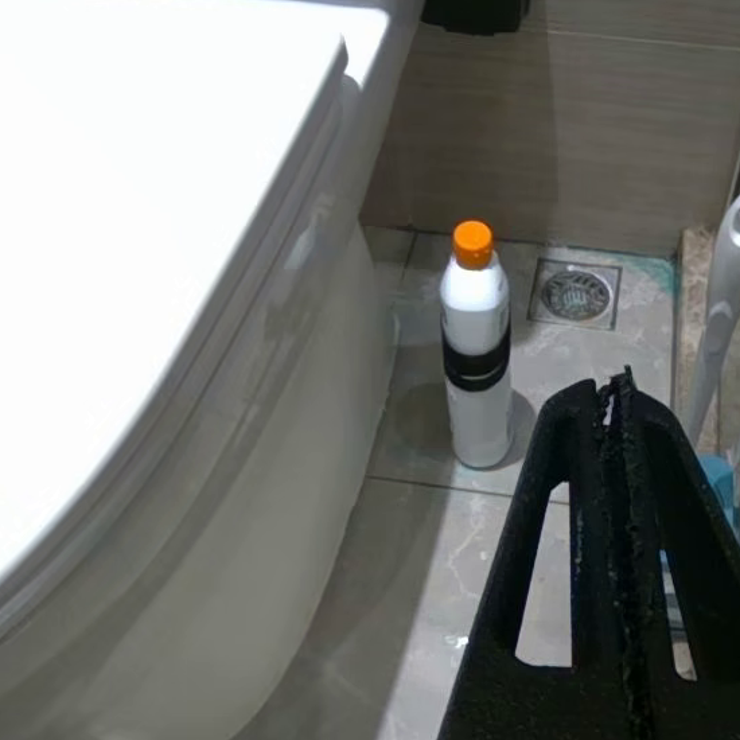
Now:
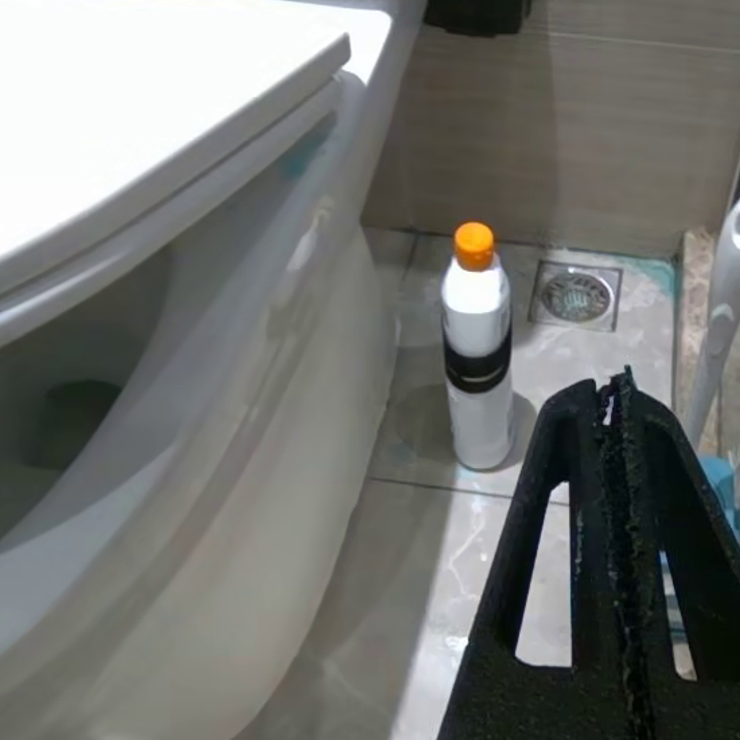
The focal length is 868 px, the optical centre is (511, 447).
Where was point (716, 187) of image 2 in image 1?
[715, 185]
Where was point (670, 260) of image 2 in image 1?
[669, 258]
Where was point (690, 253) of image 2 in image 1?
[690, 251]
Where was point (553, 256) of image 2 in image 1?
[552, 254]
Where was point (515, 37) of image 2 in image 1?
[514, 34]
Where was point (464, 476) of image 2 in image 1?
[463, 475]
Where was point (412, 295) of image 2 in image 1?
[410, 293]
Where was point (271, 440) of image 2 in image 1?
[269, 439]
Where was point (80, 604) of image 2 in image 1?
[77, 604]
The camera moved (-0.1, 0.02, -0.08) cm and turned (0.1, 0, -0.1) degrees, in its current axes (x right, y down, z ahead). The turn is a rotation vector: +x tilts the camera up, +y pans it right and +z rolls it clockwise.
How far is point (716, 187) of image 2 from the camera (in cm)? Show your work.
Same point in image 1: (715, 185)
Lens distortion: small
Without the rotation = (715, 185) rotated by (-0.1, 0, 0.1) degrees = (715, 187)
Shift in x = 715 - 716 = -1 px, too small to triangulate
Estimated depth ≈ 93.2 cm
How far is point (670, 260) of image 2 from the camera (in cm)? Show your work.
Same point in image 1: (669, 258)
Lens distortion: small
Without the rotation = (669, 258) rotated by (-0.1, 0, 0.1) degrees = (669, 260)
Shift in x = 669 - 670 = -1 px, too small to triangulate
Estimated depth ≈ 102.6 cm
